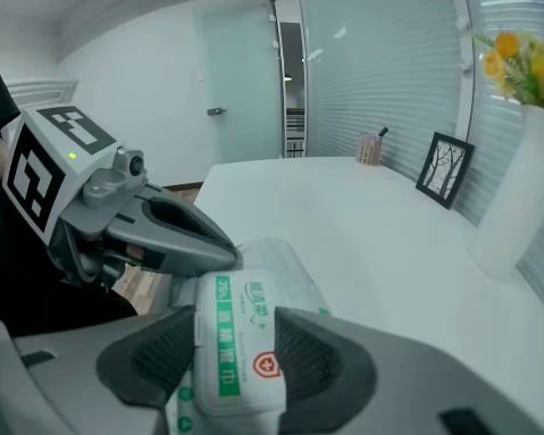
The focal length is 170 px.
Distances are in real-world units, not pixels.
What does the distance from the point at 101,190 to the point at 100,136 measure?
1.80 inches

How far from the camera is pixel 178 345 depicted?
0.220 feet

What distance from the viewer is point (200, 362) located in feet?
0.282

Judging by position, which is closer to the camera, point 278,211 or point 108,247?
point 108,247

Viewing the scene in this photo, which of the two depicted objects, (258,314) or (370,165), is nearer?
(258,314)

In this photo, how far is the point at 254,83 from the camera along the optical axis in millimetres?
1758

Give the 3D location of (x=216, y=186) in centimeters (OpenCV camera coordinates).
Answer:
(-13.9, -7.9, 41.3)

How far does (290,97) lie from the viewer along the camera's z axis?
192.6 centimetres

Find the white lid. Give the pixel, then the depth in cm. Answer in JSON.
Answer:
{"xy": [237, 323], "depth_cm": 10.0}

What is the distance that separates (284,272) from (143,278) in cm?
136.7

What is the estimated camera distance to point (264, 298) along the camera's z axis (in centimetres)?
11.3

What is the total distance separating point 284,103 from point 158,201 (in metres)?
2.273

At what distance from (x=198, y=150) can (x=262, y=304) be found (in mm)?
2379

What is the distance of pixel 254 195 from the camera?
36.4 centimetres

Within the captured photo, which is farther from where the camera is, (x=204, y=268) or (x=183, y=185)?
(x=183, y=185)

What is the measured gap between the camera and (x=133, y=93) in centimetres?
149.4

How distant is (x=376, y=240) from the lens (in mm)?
243

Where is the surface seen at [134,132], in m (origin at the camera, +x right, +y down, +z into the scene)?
(-1.820, -1.218, 1.749)
